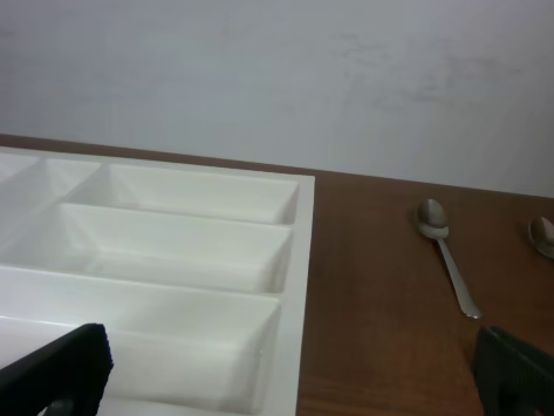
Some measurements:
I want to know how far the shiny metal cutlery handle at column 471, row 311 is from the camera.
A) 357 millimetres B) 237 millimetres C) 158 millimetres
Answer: A
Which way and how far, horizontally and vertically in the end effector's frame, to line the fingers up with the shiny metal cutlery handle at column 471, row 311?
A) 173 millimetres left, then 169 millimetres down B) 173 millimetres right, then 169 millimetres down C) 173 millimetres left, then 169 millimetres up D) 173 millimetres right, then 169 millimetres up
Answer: B
